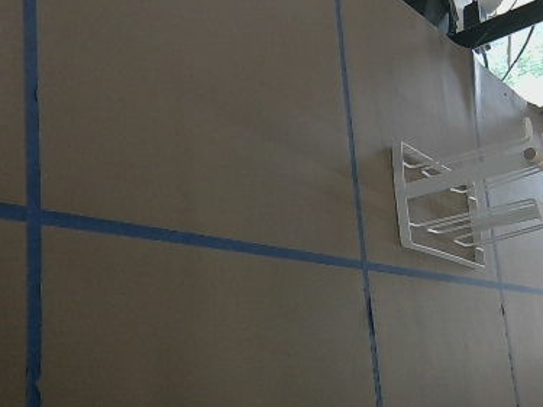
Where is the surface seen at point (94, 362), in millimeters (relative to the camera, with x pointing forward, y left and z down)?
(435, 114, 103)

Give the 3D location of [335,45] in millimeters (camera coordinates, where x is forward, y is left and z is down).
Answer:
(779, -73, -181)

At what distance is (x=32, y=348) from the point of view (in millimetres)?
404

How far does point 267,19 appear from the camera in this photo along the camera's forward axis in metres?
0.680

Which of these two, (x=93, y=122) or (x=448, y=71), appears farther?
(x=448, y=71)

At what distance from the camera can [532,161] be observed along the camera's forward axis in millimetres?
720

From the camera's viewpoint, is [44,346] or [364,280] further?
[364,280]

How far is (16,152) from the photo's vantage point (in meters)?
0.428

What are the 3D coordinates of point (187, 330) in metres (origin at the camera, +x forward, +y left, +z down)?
(0.503, 0.063, 0.095)

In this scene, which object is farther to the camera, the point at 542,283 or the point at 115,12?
the point at 542,283

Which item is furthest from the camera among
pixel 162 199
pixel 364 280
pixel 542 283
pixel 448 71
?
pixel 542 283

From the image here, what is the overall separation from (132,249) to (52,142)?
90 millimetres

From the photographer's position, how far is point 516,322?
3.440ft

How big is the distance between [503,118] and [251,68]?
725 millimetres

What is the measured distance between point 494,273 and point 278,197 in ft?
1.730

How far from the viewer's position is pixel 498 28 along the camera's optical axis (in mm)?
1234

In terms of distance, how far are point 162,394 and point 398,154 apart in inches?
18.75

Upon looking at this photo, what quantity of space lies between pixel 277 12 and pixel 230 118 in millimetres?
161

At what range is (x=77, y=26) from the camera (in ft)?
1.603

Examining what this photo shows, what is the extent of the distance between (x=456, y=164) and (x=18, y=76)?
0.706m

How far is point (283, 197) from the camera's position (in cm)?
63.6

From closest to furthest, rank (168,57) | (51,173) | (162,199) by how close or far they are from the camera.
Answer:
(51,173), (162,199), (168,57)

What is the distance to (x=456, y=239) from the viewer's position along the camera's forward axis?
0.931 metres
